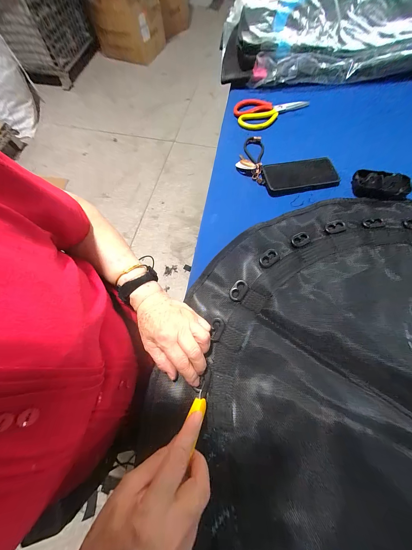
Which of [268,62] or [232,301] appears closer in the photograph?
[232,301]

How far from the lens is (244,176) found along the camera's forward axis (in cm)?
45.0

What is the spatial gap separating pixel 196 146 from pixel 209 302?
5.763ft

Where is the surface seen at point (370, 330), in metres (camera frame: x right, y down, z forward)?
(0.265, 0.089, 0.309)

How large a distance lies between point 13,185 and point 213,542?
0.470 m

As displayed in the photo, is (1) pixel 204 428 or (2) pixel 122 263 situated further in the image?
(2) pixel 122 263

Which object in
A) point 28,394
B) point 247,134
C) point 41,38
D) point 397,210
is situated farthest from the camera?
point 41,38

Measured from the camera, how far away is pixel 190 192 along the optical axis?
1403mm

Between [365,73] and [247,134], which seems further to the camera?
[365,73]

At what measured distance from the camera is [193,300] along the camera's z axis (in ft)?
1.122

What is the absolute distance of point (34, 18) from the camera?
1.430 metres

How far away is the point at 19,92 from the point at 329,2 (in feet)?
6.890

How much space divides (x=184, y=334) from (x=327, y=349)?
0.231 meters

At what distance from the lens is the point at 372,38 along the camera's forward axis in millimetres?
583

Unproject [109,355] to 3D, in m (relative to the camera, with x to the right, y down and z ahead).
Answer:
(-0.135, 0.113, 0.268)

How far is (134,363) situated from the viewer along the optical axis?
30.2 cm

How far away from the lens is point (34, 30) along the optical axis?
150.6cm

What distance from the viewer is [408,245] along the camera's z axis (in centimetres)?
37.6

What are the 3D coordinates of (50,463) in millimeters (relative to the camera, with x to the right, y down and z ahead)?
(-127, 154, 157)

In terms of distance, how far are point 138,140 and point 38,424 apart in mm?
2045

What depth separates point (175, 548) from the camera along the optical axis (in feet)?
0.552

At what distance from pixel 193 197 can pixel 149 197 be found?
31.7 cm

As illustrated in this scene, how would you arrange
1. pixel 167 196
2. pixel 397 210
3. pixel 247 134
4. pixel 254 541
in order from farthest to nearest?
pixel 167 196
pixel 247 134
pixel 397 210
pixel 254 541
